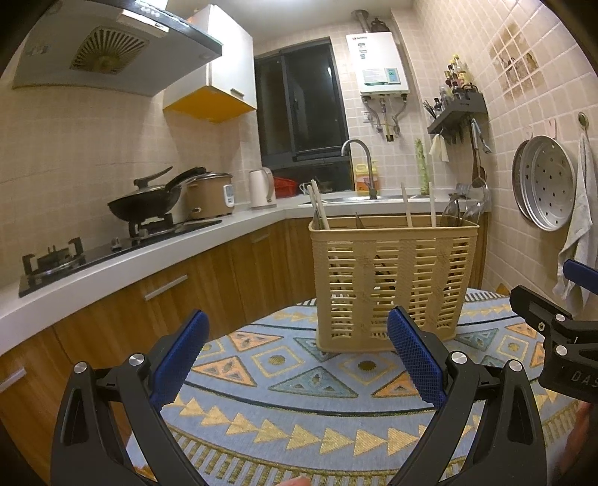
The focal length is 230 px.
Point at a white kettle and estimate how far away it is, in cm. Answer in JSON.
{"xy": [262, 187], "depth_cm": 131.7}
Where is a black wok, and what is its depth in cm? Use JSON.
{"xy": [144, 204], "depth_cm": 65.3}
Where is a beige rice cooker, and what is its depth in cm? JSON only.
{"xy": [209, 196], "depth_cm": 113.8}
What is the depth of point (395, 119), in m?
1.317
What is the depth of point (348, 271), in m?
0.223
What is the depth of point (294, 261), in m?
1.211
